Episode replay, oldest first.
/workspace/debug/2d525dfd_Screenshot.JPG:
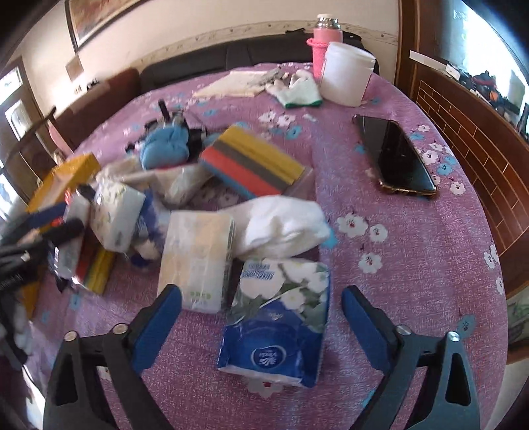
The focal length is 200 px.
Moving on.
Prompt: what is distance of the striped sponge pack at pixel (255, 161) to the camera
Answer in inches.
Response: 6.6

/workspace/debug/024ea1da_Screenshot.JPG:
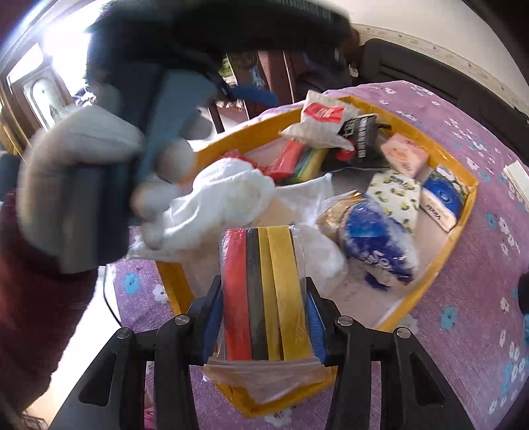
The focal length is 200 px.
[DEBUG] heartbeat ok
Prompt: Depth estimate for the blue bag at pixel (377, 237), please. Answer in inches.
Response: 4.5

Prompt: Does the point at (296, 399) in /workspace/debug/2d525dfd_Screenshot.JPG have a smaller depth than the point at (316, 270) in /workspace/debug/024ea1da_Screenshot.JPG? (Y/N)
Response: Y

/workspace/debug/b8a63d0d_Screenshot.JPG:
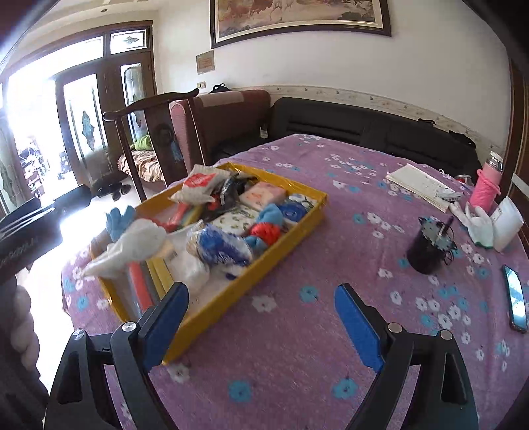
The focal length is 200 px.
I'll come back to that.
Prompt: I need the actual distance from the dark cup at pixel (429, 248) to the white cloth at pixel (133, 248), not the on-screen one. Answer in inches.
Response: 14.7

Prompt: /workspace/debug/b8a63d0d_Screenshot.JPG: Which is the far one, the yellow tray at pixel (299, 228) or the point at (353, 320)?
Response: yellow tray at pixel (299, 228)

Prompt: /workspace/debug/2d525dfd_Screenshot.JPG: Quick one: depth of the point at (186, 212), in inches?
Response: 5.3

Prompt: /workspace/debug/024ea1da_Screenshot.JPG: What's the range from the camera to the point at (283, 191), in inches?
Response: 7.1

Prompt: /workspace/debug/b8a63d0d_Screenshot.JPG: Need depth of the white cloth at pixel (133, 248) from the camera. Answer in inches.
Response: 8.2

